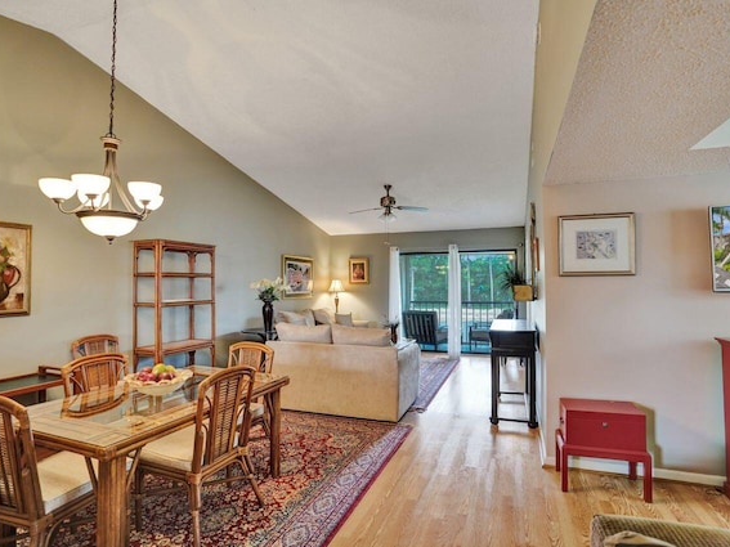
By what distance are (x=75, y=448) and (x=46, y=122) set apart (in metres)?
3.23

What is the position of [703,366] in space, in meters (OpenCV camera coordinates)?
(2.33, 0.64, 2.61)

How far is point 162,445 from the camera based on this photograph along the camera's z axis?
2.23 metres

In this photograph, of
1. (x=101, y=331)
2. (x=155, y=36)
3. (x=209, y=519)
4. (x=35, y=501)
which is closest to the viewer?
(x=35, y=501)

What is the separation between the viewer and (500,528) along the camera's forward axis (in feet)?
7.10

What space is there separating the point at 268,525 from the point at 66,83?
13.7ft

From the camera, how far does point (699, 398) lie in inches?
102

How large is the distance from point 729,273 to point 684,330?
0.46m

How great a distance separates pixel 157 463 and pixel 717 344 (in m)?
3.61

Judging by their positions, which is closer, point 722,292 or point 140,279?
point 722,292

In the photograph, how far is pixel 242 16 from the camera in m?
3.04

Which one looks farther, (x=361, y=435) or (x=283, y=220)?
(x=283, y=220)

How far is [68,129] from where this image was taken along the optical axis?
12.3ft

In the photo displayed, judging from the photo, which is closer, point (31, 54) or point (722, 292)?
point (722, 292)

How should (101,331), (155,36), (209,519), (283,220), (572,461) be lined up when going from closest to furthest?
(209,519) → (572,461) → (155,36) → (101,331) → (283,220)

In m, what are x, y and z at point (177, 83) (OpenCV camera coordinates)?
(-1.91, -1.94, 4.03)

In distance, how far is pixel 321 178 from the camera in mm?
5762

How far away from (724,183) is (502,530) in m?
2.69

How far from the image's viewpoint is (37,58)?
3513 millimetres

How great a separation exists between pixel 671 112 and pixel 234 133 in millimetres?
4380

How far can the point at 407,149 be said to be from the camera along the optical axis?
4805 millimetres

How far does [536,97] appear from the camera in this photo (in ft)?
11.2

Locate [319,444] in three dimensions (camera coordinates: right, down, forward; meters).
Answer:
(-0.38, 1.48, 3.38)
